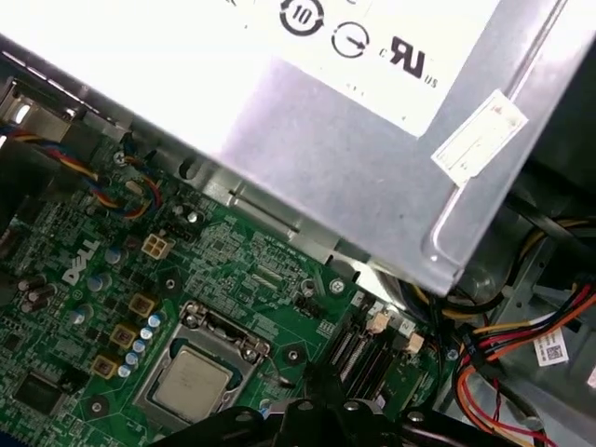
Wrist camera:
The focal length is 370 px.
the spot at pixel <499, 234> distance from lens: 0.214 m.
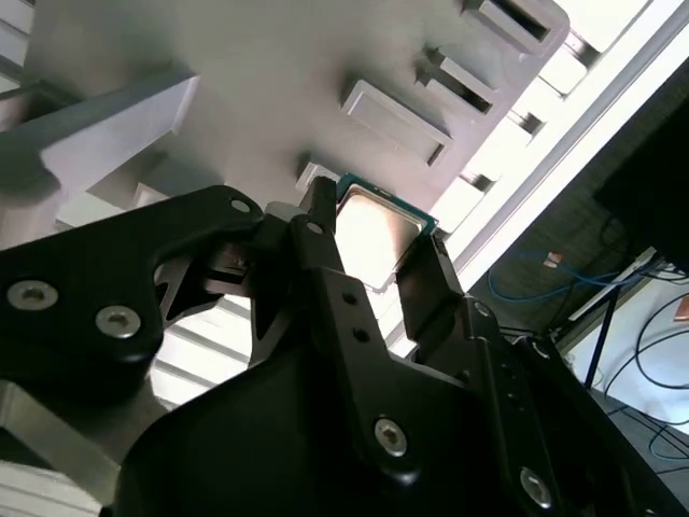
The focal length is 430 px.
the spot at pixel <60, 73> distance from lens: 0.210 m.
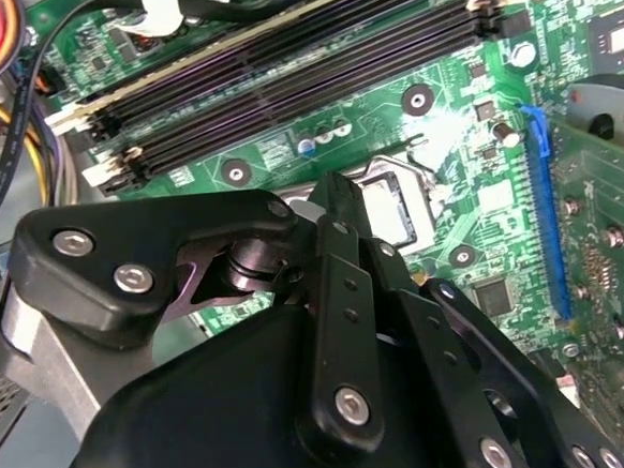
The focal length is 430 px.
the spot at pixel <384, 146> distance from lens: 0.166 m.
